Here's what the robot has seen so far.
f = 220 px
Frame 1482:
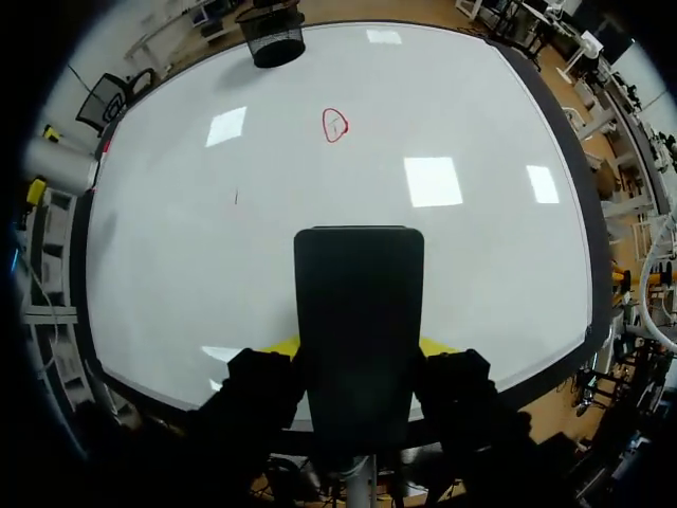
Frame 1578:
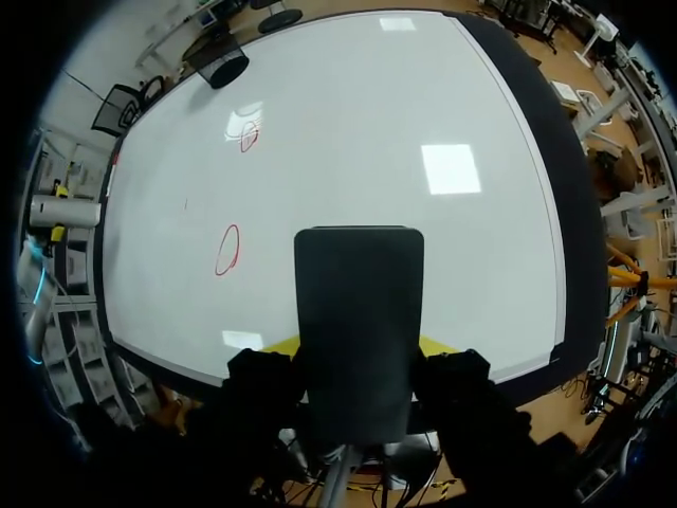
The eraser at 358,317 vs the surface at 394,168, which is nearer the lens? The eraser at 358,317
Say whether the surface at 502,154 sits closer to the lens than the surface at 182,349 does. Yep
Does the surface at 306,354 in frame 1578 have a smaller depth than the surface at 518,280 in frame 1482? Yep
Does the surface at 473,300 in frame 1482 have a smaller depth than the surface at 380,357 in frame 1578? Nope
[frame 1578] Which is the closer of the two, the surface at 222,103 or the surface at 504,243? The surface at 504,243
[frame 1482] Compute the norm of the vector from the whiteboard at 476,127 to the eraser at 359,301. About 25.6 cm
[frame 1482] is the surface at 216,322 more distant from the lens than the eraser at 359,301 Yep
